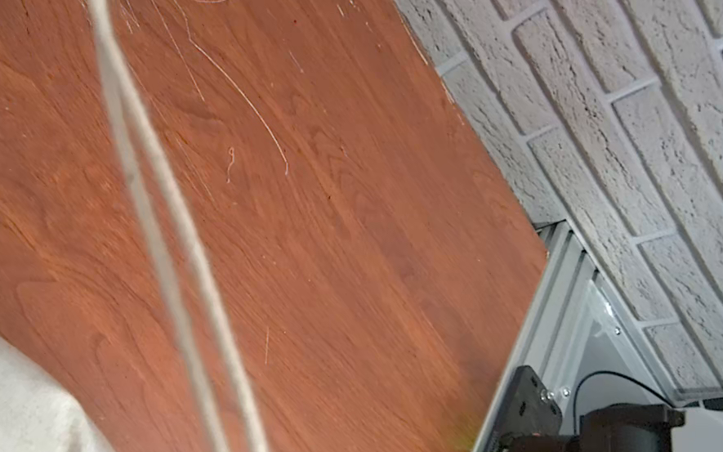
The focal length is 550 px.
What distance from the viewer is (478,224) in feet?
1.90

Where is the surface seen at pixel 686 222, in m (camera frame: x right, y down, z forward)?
(0.329, 0.001, 0.646)

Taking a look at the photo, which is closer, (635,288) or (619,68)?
(619,68)

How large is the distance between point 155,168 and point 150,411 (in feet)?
0.45

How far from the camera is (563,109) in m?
0.63

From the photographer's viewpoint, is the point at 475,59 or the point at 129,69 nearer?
the point at 129,69

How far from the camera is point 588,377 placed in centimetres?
64.7

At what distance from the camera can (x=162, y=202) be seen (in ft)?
1.11

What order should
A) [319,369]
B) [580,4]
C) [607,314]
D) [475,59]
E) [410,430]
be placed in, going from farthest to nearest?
[607,314] → [475,59] → [580,4] → [410,430] → [319,369]

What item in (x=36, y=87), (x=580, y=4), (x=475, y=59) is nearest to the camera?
(x=36, y=87)

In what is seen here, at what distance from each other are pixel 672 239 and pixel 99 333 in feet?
1.99

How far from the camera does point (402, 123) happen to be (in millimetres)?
540

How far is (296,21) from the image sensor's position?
476 mm

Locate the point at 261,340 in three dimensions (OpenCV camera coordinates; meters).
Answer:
(-0.070, 0.074, 0.363)

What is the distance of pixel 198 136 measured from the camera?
37.3 cm

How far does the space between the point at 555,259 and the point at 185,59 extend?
459 mm

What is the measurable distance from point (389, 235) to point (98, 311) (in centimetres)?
25.8

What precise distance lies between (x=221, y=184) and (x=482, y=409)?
30.0 cm

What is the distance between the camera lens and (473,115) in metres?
0.68

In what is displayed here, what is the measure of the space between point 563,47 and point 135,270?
47.1 centimetres

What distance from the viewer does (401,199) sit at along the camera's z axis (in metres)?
0.51

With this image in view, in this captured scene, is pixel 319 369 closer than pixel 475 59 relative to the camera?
Yes

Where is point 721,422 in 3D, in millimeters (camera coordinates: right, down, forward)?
(224, 120, 391)
